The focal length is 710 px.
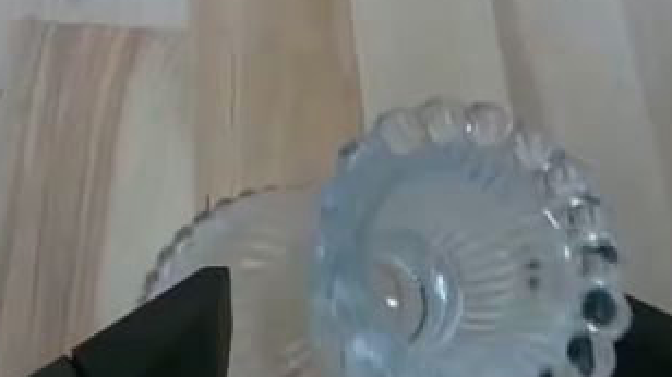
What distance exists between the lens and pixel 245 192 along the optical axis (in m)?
0.167

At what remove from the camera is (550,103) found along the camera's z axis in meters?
0.201

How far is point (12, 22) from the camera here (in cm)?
16.2

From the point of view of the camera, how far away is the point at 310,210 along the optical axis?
170mm

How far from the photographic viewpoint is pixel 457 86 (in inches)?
7.59

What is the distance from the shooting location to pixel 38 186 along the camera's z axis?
6.03 inches

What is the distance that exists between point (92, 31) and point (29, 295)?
0.208 feet

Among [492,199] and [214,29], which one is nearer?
[492,199]

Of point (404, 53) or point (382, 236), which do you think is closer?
point (382, 236)

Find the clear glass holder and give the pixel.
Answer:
(387, 310)

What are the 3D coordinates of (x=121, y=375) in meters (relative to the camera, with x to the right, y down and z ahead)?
(-0.021, 0.019, 0.070)

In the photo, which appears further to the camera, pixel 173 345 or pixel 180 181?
pixel 180 181

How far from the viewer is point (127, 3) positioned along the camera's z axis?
0.563 feet

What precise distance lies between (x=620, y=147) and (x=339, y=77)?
0.280 feet

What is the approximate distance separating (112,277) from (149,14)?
65 millimetres

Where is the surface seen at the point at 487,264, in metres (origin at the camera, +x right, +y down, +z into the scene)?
(0.017, 0.009, 0.080)

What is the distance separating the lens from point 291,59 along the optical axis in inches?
7.10

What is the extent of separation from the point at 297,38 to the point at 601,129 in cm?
9.1
